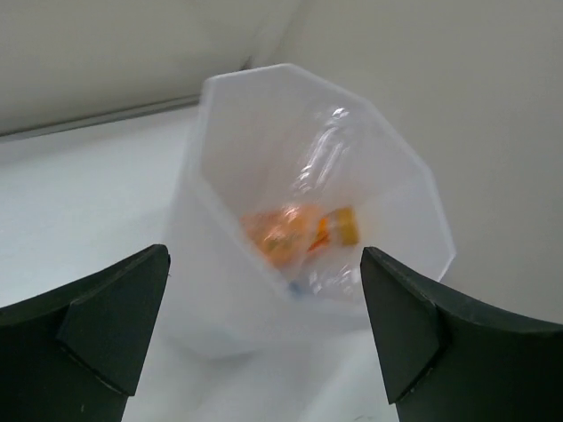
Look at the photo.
<question>how far away is the bin seen at <215, 282> from the camera in this shot
In inches, please. No need to be exact. Answer in a sentence.</question>
<answer>Along the camera's viewing axis, the bin seen at <215, 282> is 10 inches out.</answer>
<question>What's the distance to point <483, 79> from the camera position in inches? No need to be exact. Answer in a sentence.</question>
<answer>Along the camera's viewing axis, point <483, 79> is 19 inches out.</answer>
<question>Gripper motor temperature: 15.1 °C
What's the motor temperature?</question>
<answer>The gripper motor temperature is 15.1 °C.</answer>
<question>Check whether the point seen at <284, 231> lies at a greater depth than point <249, 308>. (yes/no)</question>
<answer>yes</answer>
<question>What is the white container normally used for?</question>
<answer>It is normally used for holding or storing things.</answer>
<question>Distance, the point seen at <284, 231> to point <453, 91> in inches? No need to be exact. Answer in a sentence.</question>
<answer>The estimated distance from point <453, 91> to the point seen at <284, 231> is 15 inches.</answer>
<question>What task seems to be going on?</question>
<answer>The gripper seems to be approaching a container, perhaps to move it or take something from it.</answer>
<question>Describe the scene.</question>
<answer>A white, open-topped container sits on a pale surface, with orange and yellow items and what looks like clear plastic inside. Two dark gripper fingers reach in from the lower corners. Plain, light-coloured surfaces fill the background.</answer>
